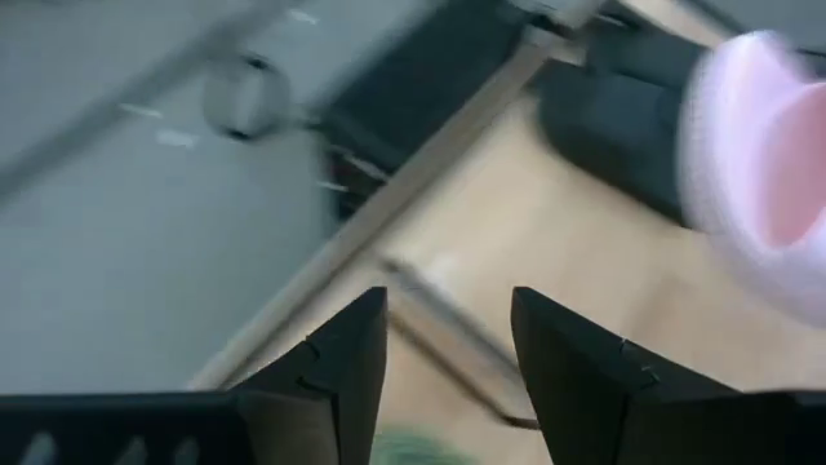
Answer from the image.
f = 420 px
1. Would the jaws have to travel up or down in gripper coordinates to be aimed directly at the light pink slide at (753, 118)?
up
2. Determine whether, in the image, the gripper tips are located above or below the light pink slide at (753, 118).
below
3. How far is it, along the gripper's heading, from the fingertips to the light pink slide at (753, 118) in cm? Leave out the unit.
9.1
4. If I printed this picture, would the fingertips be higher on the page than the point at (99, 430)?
yes
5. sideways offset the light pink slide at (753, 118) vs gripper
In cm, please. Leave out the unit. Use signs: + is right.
13.7
